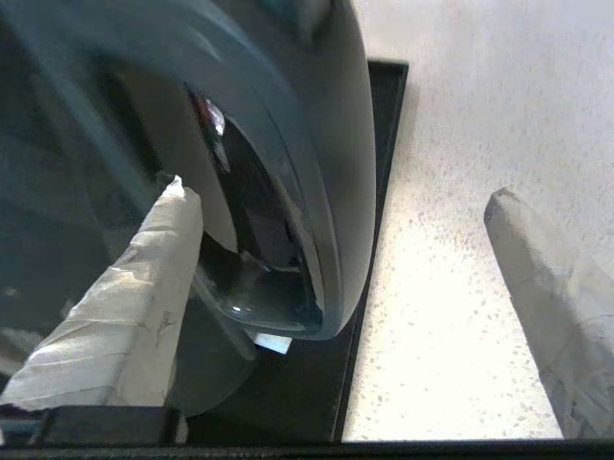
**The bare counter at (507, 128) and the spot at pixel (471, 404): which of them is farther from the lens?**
bare counter at (507, 128)

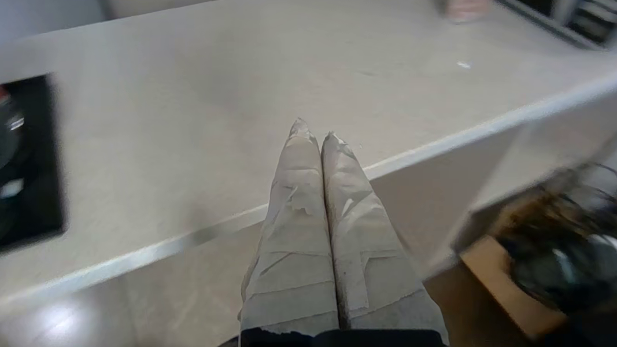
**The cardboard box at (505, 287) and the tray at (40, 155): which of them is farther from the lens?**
cardboard box

